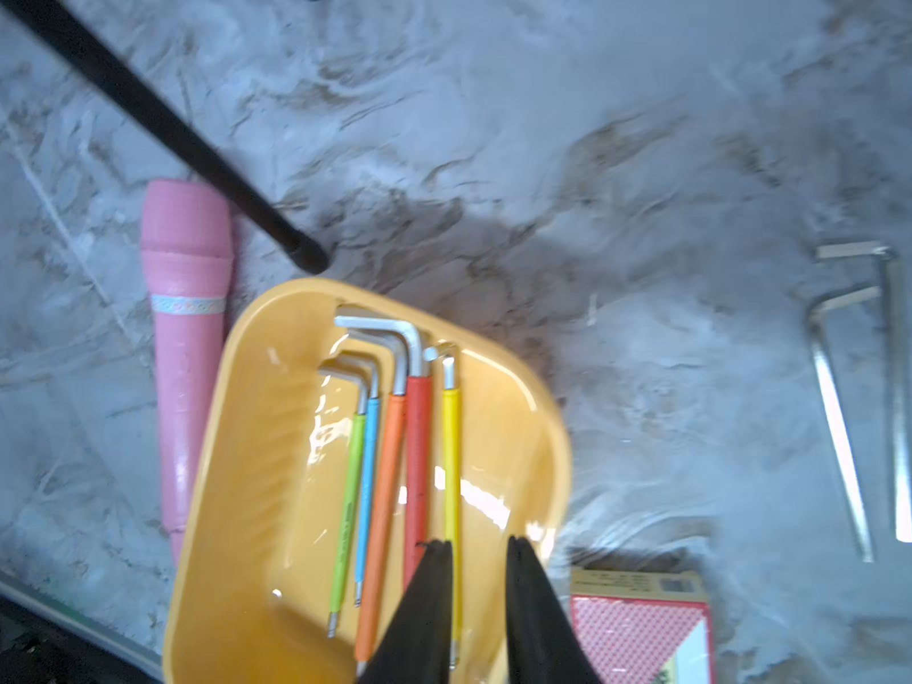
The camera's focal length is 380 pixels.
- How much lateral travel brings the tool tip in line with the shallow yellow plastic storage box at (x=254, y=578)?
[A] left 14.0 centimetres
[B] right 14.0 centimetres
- A
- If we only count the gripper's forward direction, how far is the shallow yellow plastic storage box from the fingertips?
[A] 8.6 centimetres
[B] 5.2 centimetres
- A
